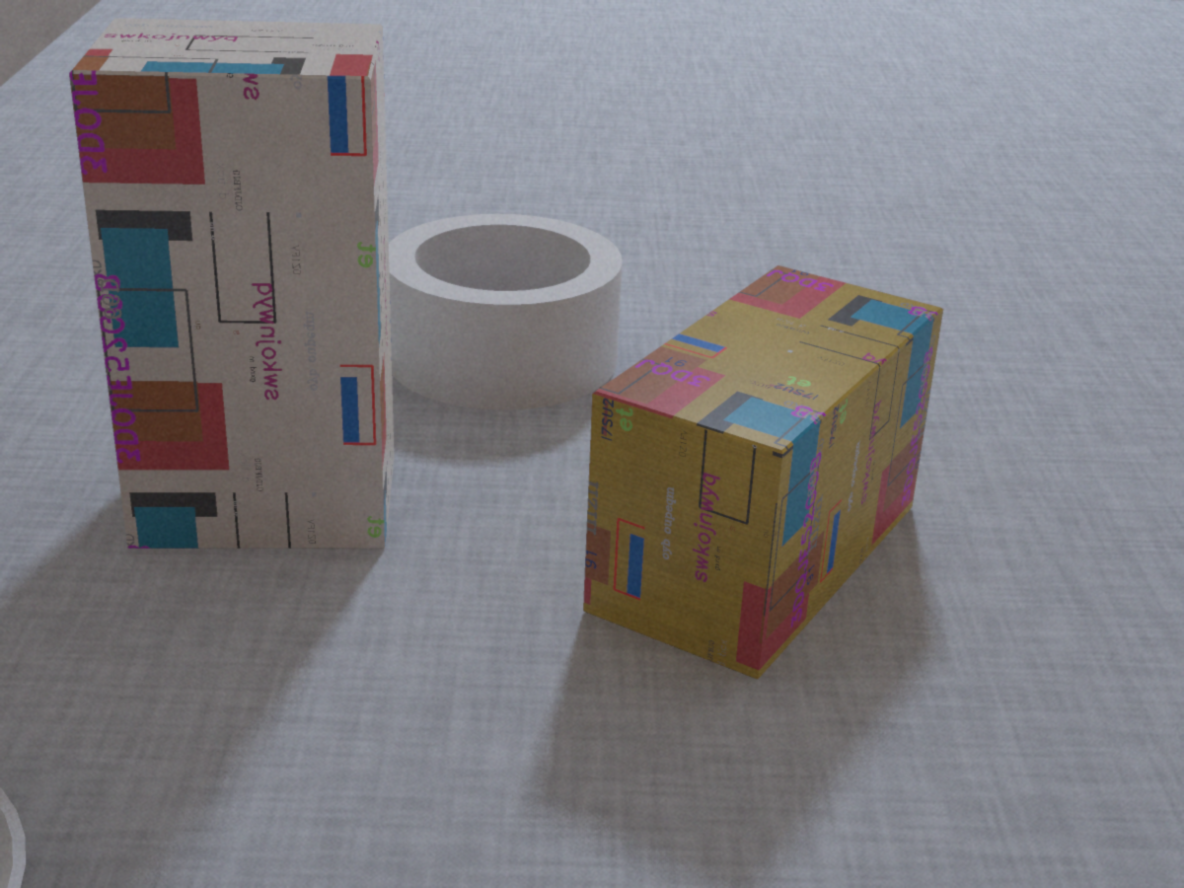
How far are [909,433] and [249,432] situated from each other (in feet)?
0.76

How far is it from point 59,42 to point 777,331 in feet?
2.57

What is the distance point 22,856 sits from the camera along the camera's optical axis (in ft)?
1.26

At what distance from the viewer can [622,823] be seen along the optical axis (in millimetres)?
441

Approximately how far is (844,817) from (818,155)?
0.60 metres

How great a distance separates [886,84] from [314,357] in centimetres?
70.2

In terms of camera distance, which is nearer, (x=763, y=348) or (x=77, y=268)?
(x=763, y=348)

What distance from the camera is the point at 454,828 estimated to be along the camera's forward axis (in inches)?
17.20

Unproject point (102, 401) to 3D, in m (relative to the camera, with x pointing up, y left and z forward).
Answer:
(0.018, 0.203, 0.650)

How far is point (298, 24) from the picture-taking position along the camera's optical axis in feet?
1.74

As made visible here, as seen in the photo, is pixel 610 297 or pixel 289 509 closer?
pixel 289 509

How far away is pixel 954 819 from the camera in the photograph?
1.469ft

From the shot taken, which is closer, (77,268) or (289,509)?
(289,509)

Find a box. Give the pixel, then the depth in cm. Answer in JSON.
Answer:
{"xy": [242, 278], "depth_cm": 50.7}

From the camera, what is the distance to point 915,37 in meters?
1.23

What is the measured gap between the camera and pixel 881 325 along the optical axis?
0.54 meters

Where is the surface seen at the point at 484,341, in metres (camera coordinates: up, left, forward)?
(0.042, 0.044, 0.642)

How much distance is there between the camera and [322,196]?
0.49 m
